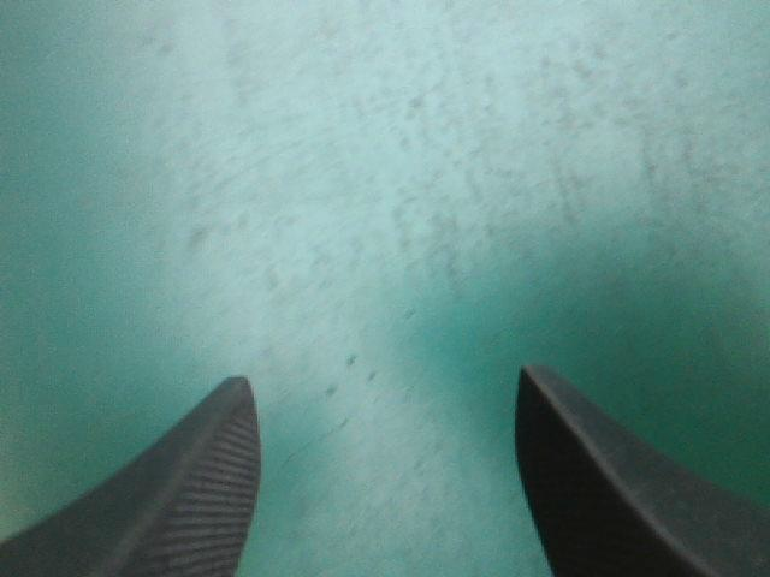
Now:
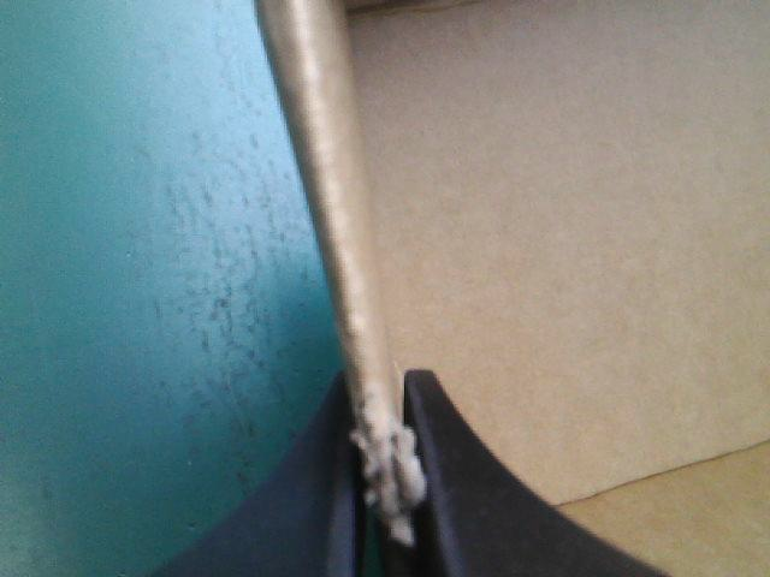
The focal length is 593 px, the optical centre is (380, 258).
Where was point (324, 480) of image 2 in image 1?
on the gripper
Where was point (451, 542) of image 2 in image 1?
on the gripper
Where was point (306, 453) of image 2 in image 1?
on the gripper
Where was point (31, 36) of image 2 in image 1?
out of view
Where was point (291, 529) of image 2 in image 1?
on the gripper
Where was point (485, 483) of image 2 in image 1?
on the gripper
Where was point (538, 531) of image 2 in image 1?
on the gripper
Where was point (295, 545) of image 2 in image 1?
on the gripper
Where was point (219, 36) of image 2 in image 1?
out of view
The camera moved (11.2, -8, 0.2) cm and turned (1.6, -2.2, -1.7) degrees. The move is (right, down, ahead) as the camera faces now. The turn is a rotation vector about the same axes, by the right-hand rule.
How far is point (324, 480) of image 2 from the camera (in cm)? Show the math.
Match in image 1: it moves with the camera, so can't triangulate
Estimated depth ≈ 7.9 cm
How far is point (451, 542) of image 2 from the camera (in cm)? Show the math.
Match in image 1: it moves with the camera, so can't triangulate
Estimated depth ≈ 6.3 cm
